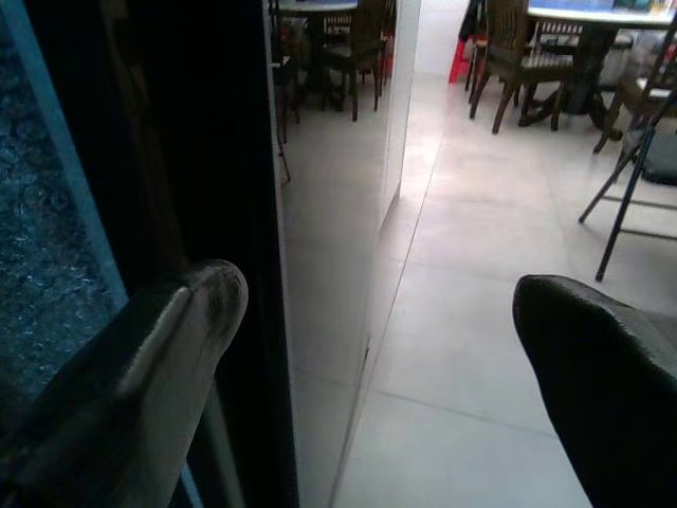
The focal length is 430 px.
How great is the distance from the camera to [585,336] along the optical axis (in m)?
0.079

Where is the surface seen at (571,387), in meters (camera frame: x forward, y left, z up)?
(0.081, -0.045, -0.026)

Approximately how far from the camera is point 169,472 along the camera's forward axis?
6.8cm

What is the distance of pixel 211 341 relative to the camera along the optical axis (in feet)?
0.281

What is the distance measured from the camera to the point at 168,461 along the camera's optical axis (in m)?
0.068

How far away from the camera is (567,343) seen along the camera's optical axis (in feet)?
0.275

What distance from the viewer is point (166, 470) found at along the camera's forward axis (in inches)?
2.66

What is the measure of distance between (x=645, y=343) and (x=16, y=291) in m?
0.269

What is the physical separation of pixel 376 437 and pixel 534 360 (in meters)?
0.942

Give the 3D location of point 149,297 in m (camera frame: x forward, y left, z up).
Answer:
(0.075, 0.033, -0.008)

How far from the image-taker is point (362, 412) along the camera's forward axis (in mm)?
999

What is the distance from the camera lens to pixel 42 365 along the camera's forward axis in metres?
0.266

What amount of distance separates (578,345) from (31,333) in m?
0.279

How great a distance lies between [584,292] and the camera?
0.276 ft

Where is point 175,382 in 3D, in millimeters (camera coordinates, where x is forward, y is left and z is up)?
(69, 26, -21)
